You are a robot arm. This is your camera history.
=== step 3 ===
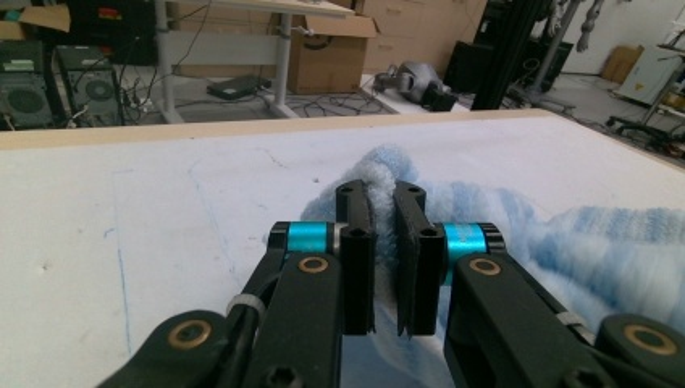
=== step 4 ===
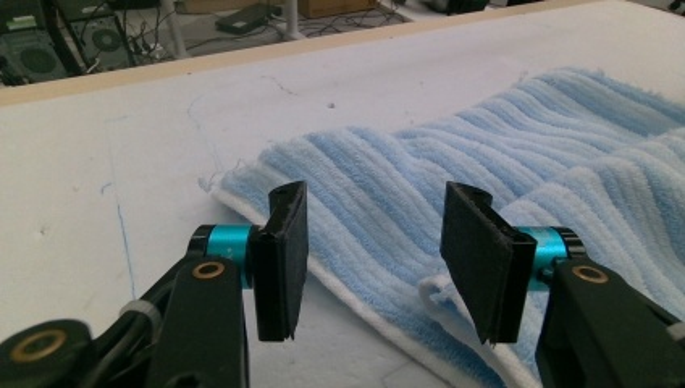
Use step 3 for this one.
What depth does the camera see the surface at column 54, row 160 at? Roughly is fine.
About 26 cm.
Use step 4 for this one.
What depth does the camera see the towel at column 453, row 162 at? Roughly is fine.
About 18 cm.
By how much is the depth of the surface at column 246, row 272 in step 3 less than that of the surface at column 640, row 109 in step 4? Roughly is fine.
3 cm.
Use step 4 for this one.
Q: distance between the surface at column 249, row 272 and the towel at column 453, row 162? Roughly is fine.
About 14 cm.
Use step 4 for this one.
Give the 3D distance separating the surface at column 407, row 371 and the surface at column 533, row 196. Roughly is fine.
About 10 cm.
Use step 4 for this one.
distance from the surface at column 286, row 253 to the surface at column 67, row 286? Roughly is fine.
About 13 cm.
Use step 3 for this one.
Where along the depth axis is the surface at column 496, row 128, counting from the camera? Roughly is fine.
About 50 cm.
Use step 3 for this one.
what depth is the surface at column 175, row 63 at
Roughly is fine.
About 158 cm.
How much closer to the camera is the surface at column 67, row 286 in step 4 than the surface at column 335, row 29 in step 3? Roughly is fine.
207 cm.
